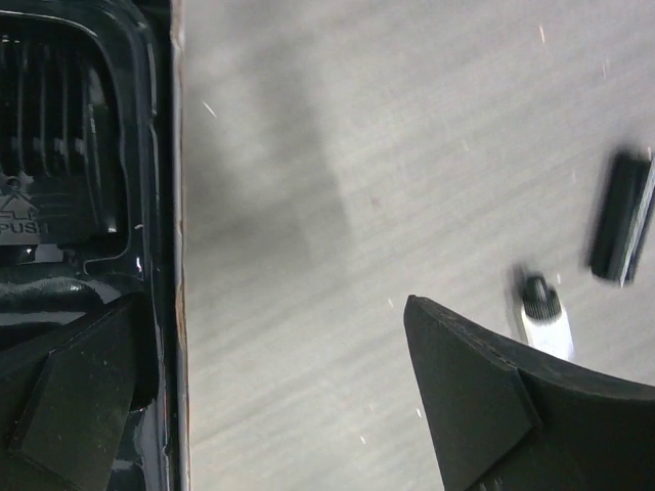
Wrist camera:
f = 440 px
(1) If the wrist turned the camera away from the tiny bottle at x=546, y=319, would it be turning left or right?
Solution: left
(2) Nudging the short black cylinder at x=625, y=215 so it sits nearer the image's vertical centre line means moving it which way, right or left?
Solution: left
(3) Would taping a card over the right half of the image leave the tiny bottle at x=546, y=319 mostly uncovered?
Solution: no
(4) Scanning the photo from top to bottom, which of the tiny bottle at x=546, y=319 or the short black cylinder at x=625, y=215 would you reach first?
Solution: the short black cylinder
